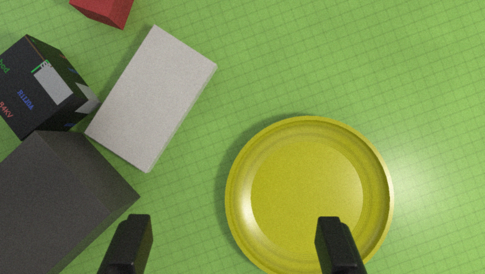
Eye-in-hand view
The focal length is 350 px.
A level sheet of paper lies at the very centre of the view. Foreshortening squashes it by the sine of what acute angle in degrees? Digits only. 89
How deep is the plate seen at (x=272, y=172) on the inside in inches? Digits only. 0.6
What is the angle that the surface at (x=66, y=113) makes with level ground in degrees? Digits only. 90
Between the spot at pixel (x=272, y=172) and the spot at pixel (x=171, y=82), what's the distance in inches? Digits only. 5.4
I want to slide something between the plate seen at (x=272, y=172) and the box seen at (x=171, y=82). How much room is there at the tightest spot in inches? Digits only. 2.6
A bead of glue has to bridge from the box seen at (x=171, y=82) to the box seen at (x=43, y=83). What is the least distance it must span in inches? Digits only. 0.3
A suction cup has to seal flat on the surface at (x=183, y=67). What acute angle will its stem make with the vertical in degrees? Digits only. 0
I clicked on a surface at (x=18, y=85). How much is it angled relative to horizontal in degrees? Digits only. 0
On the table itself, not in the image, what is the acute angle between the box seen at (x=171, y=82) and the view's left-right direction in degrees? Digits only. 57
